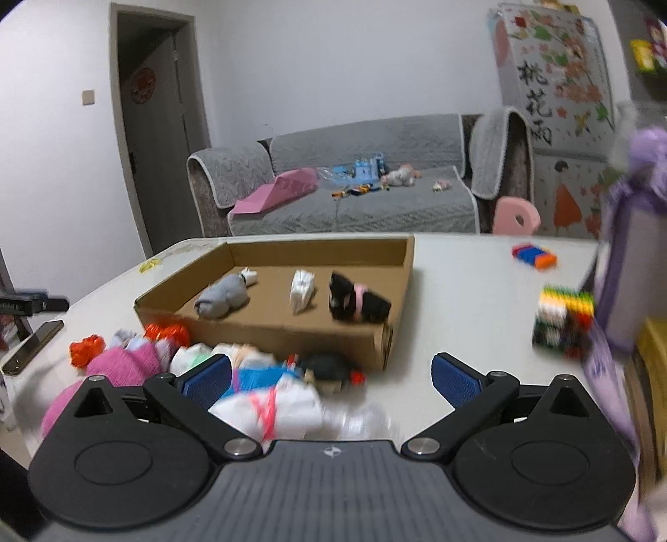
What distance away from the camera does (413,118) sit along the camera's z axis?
1455mm

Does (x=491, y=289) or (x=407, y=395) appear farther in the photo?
(x=491, y=289)

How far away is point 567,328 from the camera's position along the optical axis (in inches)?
8.05

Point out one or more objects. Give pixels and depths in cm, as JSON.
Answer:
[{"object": "box", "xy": [292, 334], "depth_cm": 25.5}]

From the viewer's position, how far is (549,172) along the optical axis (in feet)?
3.342

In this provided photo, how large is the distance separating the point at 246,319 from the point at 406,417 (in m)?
0.227

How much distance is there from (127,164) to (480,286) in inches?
71.44

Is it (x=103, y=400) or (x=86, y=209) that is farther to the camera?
(x=86, y=209)

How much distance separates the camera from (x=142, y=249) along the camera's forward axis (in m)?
1.561

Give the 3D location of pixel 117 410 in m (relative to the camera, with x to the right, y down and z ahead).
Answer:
(-0.057, 0.033, 0.063)

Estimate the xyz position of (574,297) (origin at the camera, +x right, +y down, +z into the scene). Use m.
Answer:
(0.209, 0.011, 0.208)

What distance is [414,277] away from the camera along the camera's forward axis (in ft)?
1.350

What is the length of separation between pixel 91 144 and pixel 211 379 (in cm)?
175.4

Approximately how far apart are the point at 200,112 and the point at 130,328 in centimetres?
203.3

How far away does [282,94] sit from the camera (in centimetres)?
169.9

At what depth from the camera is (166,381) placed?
84 millimetres

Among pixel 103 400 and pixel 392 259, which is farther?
pixel 392 259

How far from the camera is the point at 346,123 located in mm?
1663
